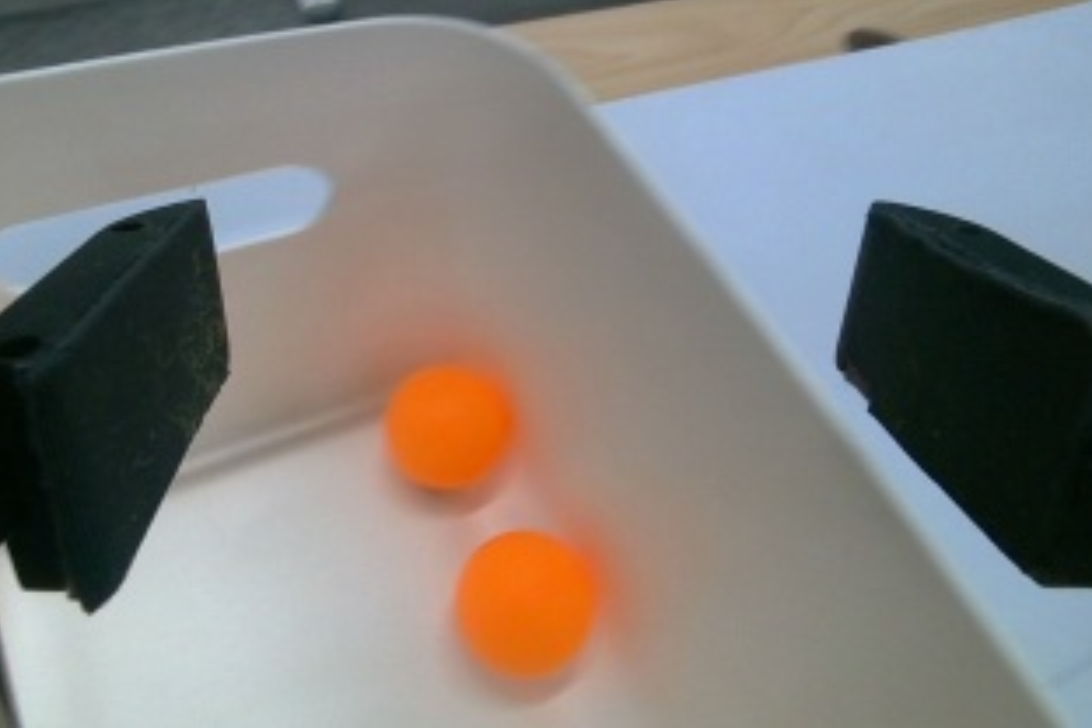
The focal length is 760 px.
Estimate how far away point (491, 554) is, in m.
0.225
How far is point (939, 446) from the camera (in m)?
0.084
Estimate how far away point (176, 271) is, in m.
0.086
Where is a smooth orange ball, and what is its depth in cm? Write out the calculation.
Position in the image: (446, 421)
Opposite edges: (386, 427), (509, 427)
Span in the image = 509 - 386 = 123 px
True span: about 3.9 cm
Distance = focal length * true span / span in the image = 760 * 3.9 / 123 = 24.1 cm
